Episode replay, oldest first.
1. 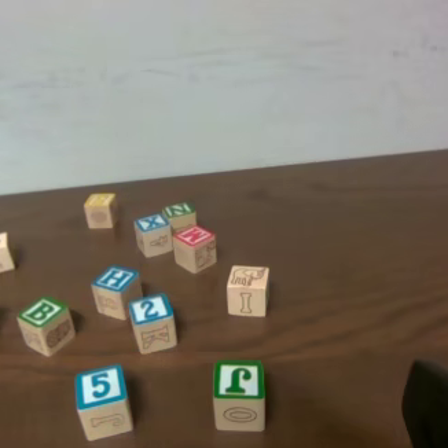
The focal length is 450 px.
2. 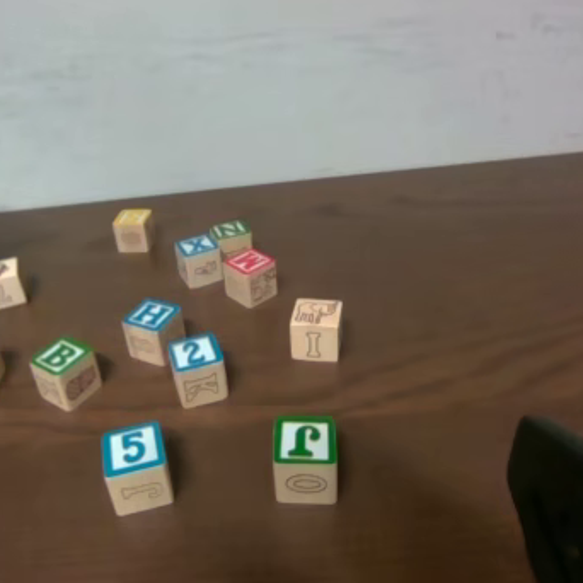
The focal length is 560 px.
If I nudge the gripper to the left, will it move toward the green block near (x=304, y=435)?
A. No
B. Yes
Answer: A
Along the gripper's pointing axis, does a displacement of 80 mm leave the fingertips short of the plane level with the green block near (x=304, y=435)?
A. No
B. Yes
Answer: B
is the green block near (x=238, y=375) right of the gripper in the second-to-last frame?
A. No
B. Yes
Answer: B
